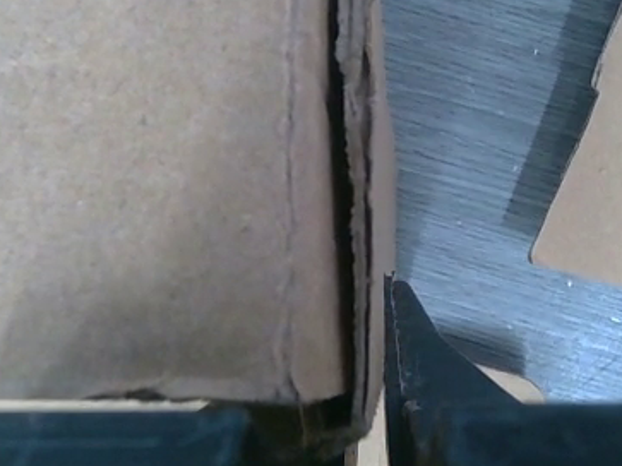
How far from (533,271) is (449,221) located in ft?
0.12

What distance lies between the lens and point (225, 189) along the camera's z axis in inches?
2.97

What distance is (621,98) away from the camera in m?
0.20

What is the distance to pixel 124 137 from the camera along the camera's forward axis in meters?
0.08

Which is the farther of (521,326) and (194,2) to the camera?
(521,326)

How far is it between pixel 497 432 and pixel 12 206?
2.48 inches

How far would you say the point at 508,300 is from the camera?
239mm

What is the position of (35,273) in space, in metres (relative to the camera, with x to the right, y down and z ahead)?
(-0.030, 0.004, 0.076)

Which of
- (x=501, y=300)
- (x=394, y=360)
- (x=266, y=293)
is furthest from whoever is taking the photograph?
(x=501, y=300)

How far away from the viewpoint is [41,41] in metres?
0.08

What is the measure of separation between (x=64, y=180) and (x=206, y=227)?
17 mm

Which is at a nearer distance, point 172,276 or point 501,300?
point 172,276

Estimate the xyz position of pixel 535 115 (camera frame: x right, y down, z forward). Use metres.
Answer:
(0.078, -0.041, 0.225)

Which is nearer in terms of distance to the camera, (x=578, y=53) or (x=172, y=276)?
(x=172, y=276)

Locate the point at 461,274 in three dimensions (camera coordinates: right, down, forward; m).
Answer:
(0.055, 0.015, 0.241)

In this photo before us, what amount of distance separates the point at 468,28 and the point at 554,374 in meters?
0.13

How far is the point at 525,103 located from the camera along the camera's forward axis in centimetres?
22.5

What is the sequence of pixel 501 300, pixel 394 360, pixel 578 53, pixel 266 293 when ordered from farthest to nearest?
1. pixel 501 300
2. pixel 578 53
3. pixel 394 360
4. pixel 266 293

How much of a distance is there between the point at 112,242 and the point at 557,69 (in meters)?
0.19

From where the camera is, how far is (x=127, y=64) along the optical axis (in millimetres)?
80

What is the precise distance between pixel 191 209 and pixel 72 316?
1.7 cm

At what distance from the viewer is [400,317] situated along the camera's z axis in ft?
0.37

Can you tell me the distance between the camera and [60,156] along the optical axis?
0.08 metres
